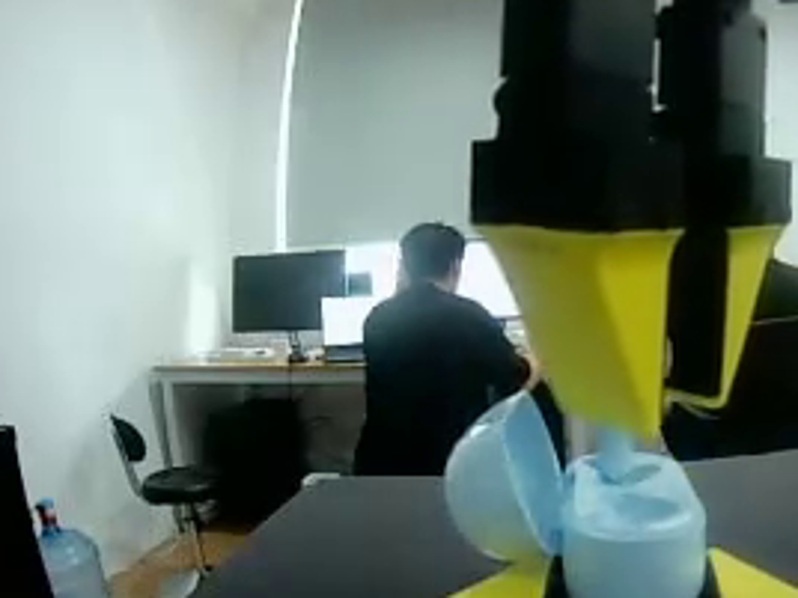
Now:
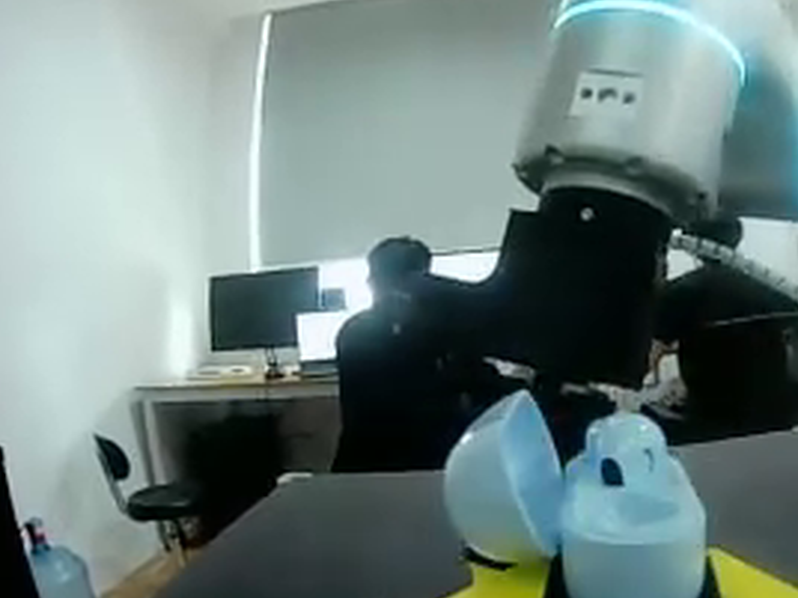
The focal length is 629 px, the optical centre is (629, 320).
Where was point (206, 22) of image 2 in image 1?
[237, 0]
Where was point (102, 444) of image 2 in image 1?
[118, 425]
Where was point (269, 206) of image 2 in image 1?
[298, 186]
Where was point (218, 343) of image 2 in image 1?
[241, 324]
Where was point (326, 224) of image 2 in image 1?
[356, 205]
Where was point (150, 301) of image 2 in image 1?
[171, 280]
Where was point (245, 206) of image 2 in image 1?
[273, 186]
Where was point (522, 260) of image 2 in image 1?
moved
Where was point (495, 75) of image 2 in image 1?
hidden
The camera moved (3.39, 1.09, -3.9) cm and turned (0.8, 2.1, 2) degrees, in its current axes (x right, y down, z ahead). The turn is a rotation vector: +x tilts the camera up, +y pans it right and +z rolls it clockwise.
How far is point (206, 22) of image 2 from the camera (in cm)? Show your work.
Same point in image 1: (237, 0)
Lens distortion: too large to triangulate
Depth by eye ≈ 226.2 cm
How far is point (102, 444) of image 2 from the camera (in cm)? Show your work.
Same point in image 1: (118, 425)
Lens distortion: too large to triangulate
Depth by eye ≈ 134.6 cm
